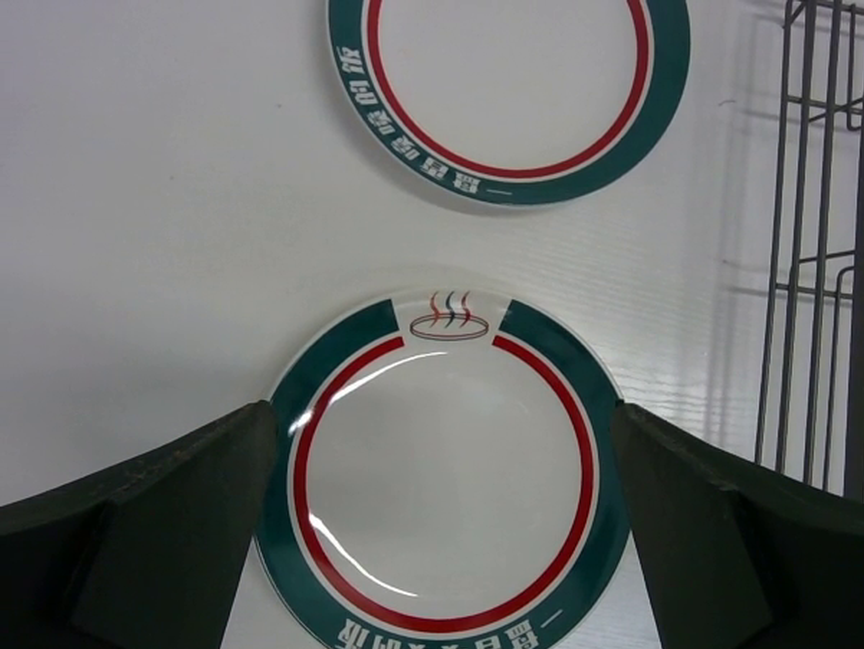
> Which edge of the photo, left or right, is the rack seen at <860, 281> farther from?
left
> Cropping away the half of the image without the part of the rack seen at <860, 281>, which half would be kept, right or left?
right
